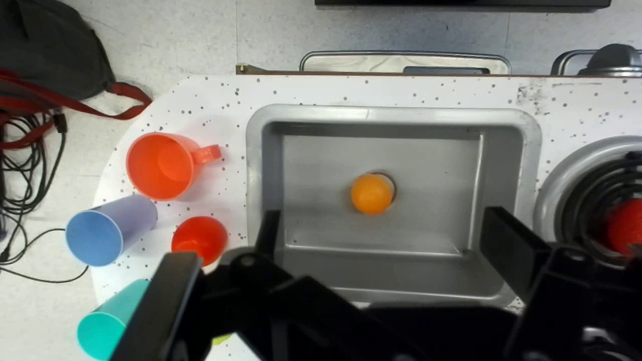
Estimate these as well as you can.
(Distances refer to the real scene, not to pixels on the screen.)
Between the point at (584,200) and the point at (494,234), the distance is 0.214m.
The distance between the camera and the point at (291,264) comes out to 0.407m.
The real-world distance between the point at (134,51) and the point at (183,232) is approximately 0.775m.
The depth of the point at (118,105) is 0.970m.
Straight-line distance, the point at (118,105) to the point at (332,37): 0.588m.
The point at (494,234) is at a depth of 0.151m.
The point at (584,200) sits 0.306m from the camera.
